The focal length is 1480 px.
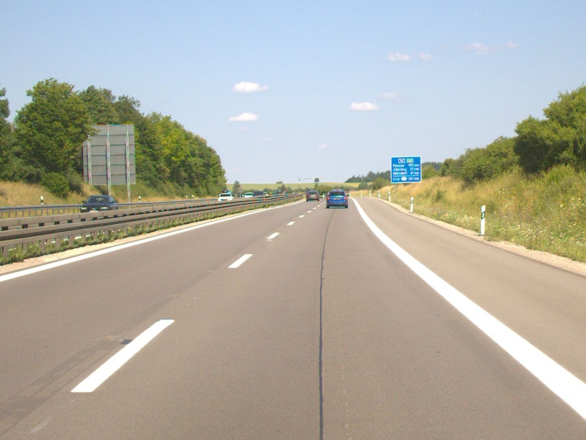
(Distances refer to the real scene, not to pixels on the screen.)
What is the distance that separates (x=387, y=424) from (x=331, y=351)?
4.44 m

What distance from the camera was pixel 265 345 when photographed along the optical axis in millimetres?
14568

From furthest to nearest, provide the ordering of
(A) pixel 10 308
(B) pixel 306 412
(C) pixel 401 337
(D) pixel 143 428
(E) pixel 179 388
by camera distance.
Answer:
(A) pixel 10 308
(C) pixel 401 337
(E) pixel 179 388
(B) pixel 306 412
(D) pixel 143 428

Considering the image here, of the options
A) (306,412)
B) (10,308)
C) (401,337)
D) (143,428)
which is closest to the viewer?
(143,428)

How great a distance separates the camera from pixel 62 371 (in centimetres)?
1243

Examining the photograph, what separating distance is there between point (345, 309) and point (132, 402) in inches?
338

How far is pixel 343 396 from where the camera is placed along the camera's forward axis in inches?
433

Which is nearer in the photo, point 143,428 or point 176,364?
point 143,428

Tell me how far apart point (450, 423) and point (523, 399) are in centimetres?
126

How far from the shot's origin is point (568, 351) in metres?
14.1

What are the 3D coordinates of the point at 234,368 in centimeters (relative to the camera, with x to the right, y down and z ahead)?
(-50, 126, 1264)

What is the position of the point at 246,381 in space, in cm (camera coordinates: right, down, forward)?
(-37, 128, 1185)

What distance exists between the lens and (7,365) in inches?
503

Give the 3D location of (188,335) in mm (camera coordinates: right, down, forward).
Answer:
(-1085, 1198, 15468)

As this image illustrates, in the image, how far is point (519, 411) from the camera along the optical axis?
33.3 ft

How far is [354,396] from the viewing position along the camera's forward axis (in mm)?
10984

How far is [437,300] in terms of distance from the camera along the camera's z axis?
2036 centimetres

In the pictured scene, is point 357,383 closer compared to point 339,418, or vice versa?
point 339,418

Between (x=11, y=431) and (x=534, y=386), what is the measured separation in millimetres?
4264

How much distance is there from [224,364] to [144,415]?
3.02 meters

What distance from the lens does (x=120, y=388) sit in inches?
450

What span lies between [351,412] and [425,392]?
1.19 metres
